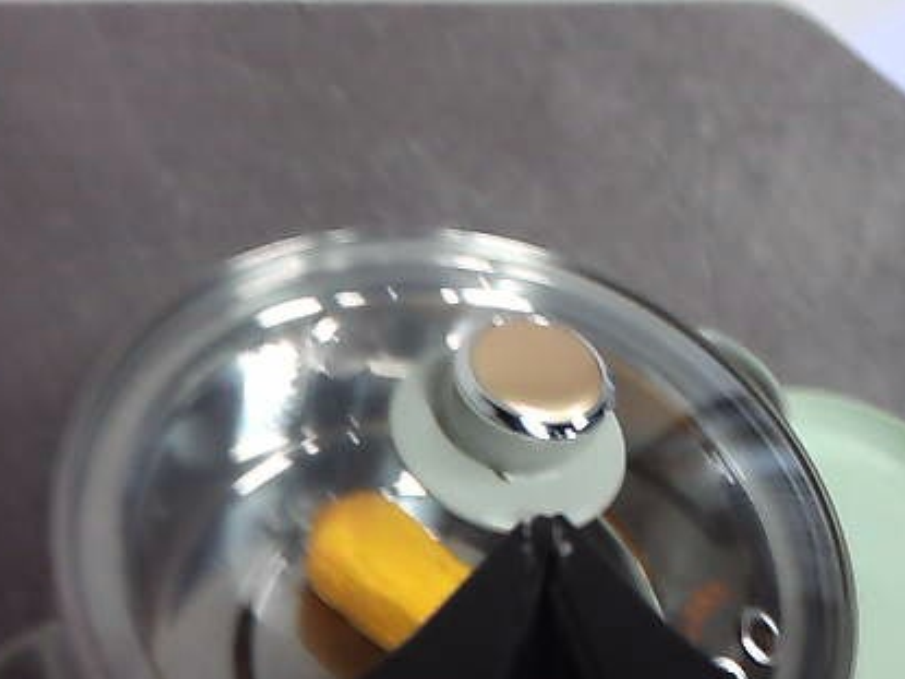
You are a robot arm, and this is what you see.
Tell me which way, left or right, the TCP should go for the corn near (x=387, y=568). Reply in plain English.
Relative to the end effector, the corn near (x=387, y=568) falls on the left.

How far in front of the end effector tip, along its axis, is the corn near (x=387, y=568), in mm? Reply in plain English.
The forward offset of the corn near (x=387, y=568) from the gripper's fingertips along the gripper's axis is 148 mm.

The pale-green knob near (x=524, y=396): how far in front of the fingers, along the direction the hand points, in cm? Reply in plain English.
Counting only the direction the gripper points, the pale-green knob near (x=524, y=396) is ahead of the jaw tips by 13.1 cm.

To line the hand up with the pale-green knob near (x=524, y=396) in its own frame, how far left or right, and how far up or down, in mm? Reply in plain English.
To line the gripper up with the pale-green knob near (x=524, y=396) in its own frame, it should move 5 mm to the left and 34 mm down.

